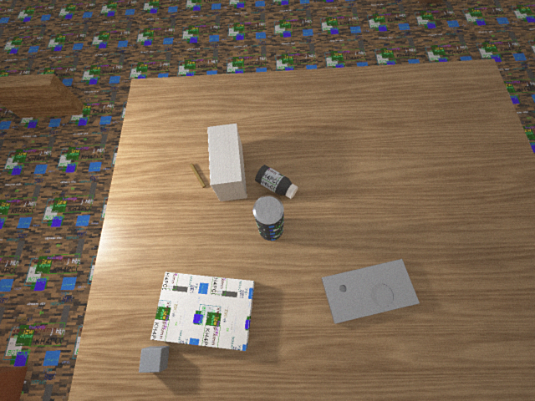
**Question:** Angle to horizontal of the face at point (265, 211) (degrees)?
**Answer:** 0

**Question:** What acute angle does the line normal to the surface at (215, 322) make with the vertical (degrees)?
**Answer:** 0

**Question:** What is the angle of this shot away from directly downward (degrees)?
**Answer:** 21

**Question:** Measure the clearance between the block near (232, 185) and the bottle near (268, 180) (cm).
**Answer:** 2.3

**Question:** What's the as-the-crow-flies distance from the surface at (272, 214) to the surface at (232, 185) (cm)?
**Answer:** 12.7

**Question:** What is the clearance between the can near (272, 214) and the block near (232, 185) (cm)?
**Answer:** 6.4

